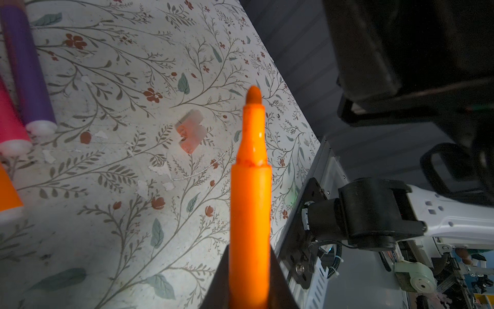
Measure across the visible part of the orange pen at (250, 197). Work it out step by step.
Physical size ≈ 1.4 cm
Edge pixels: (230, 197), (271, 198)
Size in the image = √((271 − 230)² + (198 − 197)²) = 41 px
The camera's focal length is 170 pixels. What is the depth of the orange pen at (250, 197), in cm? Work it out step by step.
Depth = focal length × physical size ÷ size in the image = 170 × 1.4 ÷ 41 = 5.8 cm
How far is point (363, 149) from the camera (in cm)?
50.9
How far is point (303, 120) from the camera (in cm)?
47.6
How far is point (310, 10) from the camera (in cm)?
43.7
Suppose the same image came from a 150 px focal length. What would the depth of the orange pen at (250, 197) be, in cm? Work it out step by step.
Depth = focal length × physical size ÷ size in the image = 150 × 1.4 ÷ 41 = 5.1 cm
